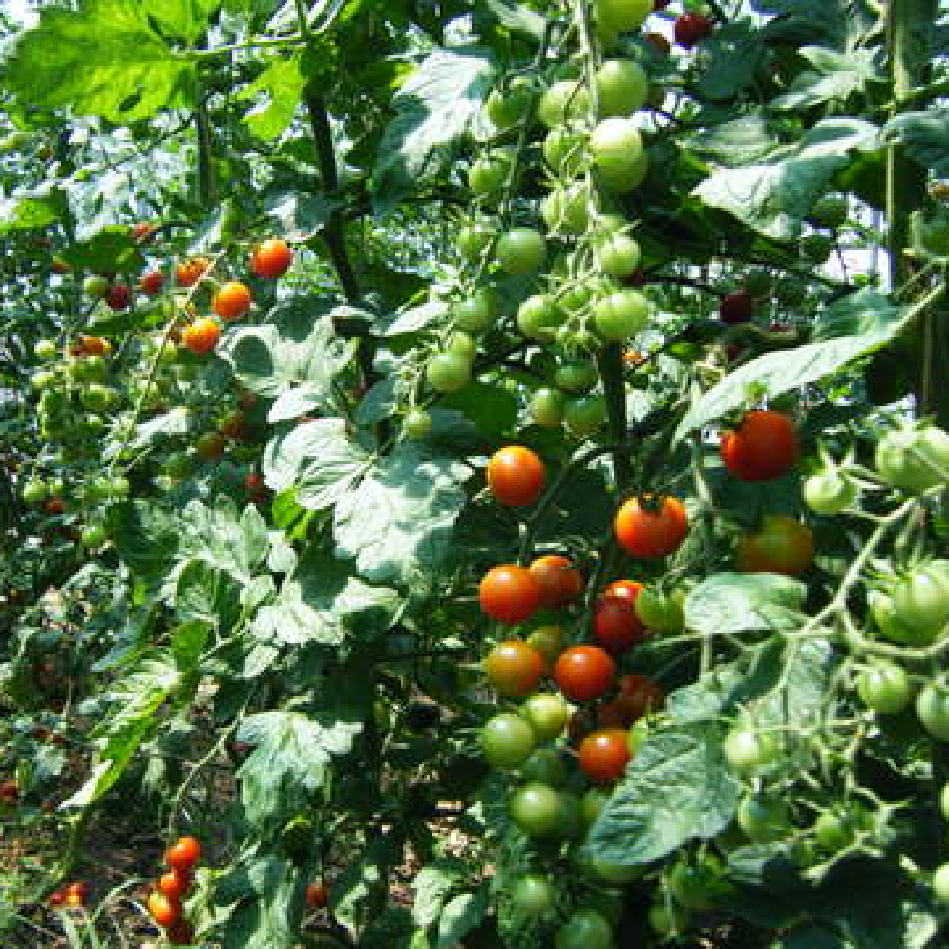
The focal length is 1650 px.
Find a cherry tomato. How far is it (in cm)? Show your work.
Pixel: (652, 525)
Endpoints: (615, 531), (686, 520)
Size in the image = sqrt((686 - 615)^2 + (531 - 520)^2) = 72 px
Actual size ≈ 2.7 cm
Distance from the camera = focal length * actual size / size in the image = 1650 * 2.7 / 72 = 61.9 cm
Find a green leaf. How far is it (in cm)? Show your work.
Pixel: (800, 359)
Endpoints: (673, 436), (897, 309)
Size in the image = sqrt((897 - 673)^2 + (436 - 309)^2) = 257 px
Actual size ≈ 8.7 cm
Distance from the camera = focal length * actual size / size in the image = 1650 * 8.7 / 257 = 55.9 cm
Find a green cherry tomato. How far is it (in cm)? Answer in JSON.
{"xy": [916, 457], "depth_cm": 50.3}
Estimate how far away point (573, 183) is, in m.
0.612
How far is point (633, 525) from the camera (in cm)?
61.5
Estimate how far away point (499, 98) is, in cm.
67.2
